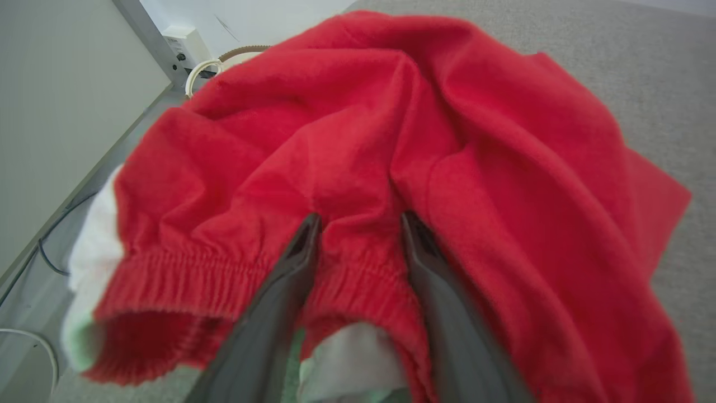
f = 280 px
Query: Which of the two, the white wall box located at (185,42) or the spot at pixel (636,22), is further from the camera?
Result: The white wall box located at (185,42)
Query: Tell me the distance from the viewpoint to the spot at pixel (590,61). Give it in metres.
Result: 0.145 m
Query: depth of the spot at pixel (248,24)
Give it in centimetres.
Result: 51.1 cm
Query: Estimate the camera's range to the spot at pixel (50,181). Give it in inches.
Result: 19.0 in
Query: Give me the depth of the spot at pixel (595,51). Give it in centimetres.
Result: 14.7 cm
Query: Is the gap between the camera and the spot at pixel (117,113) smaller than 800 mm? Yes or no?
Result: Yes
